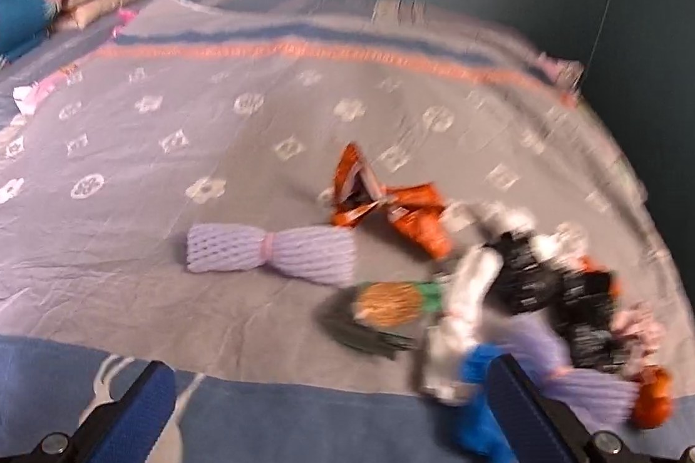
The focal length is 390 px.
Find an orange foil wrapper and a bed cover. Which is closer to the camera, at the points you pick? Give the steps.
Orange foil wrapper: at (414, 209), depth ≈ 37.1 cm
Bed cover: at (28, 279), depth ≈ 30.2 cm
Compare the depths: 30.2 < 37.1
Closer: bed cover
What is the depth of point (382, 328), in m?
0.275
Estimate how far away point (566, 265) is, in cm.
34.0
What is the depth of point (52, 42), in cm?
95.0
